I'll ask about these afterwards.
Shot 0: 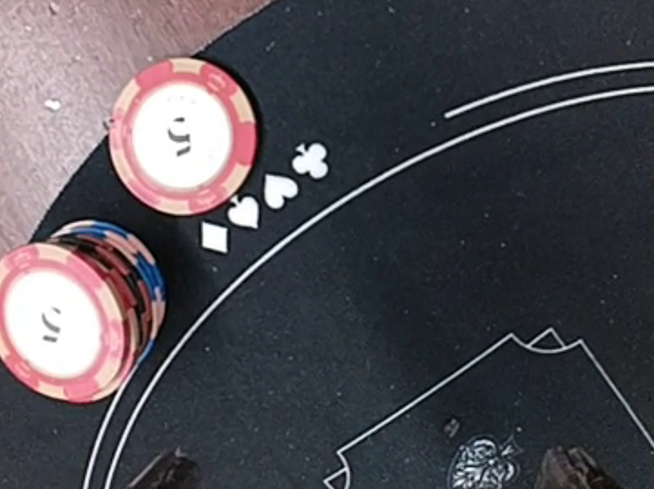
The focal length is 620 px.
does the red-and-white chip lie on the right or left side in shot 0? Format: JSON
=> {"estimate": "left"}
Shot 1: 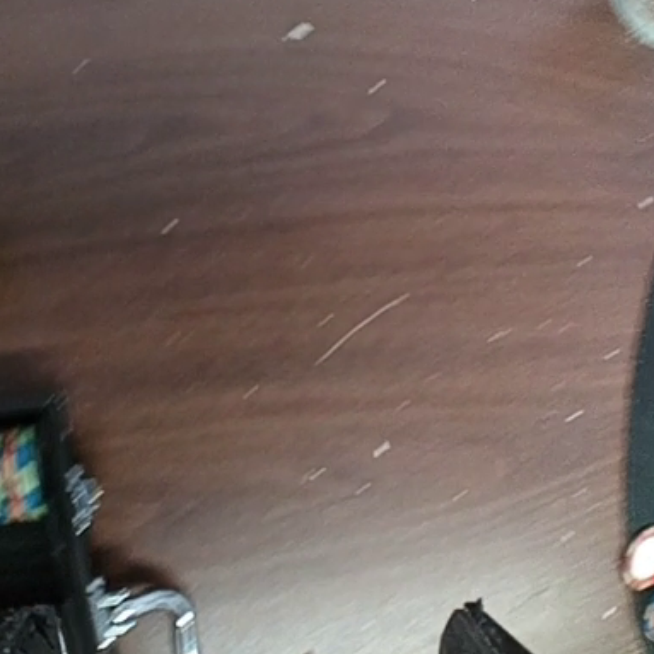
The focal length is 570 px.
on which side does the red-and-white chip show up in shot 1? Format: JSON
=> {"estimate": "right"}
